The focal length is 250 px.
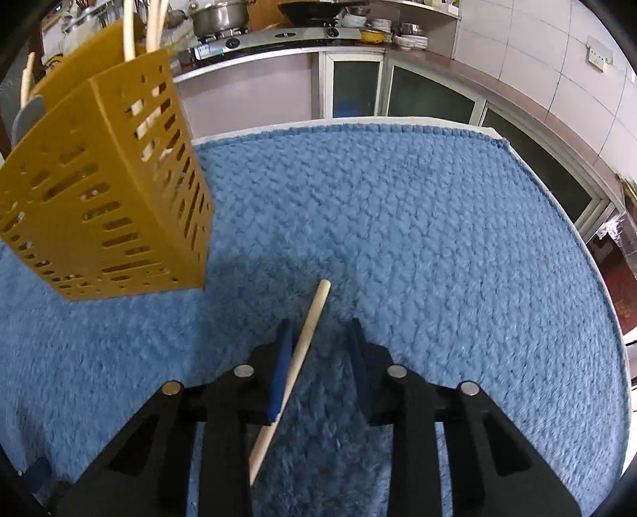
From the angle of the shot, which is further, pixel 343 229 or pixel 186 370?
pixel 343 229

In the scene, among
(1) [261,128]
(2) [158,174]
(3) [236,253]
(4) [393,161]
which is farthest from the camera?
(1) [261,128]

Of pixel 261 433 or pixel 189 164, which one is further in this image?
pixel 189 164

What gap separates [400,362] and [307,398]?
0.05 m

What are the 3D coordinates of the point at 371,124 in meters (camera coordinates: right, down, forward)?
(0.060, -0.154, 0.246)

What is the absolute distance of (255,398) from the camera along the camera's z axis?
0.07 meters

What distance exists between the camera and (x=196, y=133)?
819mm

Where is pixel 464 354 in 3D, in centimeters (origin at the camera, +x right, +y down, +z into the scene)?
(8.4, 5.4, 11.4)

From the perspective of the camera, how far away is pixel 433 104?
2.466ft

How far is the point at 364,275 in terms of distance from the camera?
14.3cm

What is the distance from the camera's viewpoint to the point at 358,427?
0.316 ft

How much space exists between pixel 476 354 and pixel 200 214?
0.19 meters

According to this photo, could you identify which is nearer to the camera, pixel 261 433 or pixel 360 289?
pixel 261 433

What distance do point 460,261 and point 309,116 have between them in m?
1.11

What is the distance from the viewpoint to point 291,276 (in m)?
0.14

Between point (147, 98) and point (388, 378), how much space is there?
0.15 m

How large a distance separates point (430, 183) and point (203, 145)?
0.23 meters

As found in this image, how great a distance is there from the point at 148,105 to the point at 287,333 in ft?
0.41

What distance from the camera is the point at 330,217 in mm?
169

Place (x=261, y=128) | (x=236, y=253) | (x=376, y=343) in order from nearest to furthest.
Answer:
1. (x=376, y=343)
2. (x=236, y=253)
3. (x=261, y=128)

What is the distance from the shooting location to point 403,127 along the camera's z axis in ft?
0.81

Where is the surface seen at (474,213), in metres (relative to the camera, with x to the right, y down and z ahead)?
(0.133, -0.039, 0.177)

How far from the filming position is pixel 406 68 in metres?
0.74
